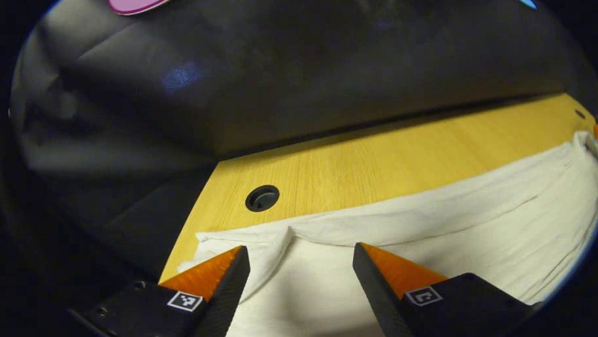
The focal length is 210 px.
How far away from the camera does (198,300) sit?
0.068 m

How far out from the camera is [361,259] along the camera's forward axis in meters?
0.137

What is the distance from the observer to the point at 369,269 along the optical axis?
115 mm

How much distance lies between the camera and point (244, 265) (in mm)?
138

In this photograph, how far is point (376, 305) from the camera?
89mm

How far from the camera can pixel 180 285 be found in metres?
0.084

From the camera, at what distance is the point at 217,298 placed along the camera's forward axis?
8.0cm

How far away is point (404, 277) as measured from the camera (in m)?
0.093

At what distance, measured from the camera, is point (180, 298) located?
0.066m
